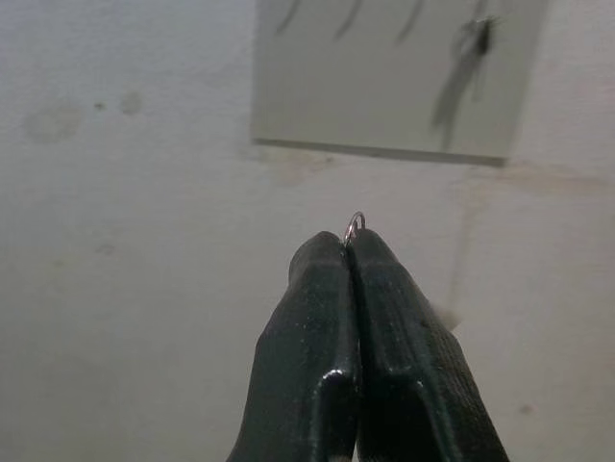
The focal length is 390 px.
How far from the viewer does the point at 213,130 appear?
0.460 metres

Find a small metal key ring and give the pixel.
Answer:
(355, 225)

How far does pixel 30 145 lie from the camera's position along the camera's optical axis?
1.635 ft

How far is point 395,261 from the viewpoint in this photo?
3.15 inches

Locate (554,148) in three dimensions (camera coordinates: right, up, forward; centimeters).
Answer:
(26.8, 8.5, 41.6)

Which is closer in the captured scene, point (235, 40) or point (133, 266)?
point (235, 40)

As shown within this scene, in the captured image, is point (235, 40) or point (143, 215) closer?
point (235, 40)

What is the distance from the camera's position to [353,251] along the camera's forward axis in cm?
8.6

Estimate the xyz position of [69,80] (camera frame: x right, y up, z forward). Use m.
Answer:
(-0.277, 0.174, 0.463)

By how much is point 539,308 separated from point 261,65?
0.440 m

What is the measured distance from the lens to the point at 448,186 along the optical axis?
44.4 cm

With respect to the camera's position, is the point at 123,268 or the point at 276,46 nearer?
the point at 276,46

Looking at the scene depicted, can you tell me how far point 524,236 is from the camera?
45.4cm

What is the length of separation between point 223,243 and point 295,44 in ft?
0.829

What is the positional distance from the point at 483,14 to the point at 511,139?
5.01 inches

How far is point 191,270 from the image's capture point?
528mm

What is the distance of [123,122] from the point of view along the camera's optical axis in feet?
1.550

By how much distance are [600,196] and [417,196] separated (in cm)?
19.6
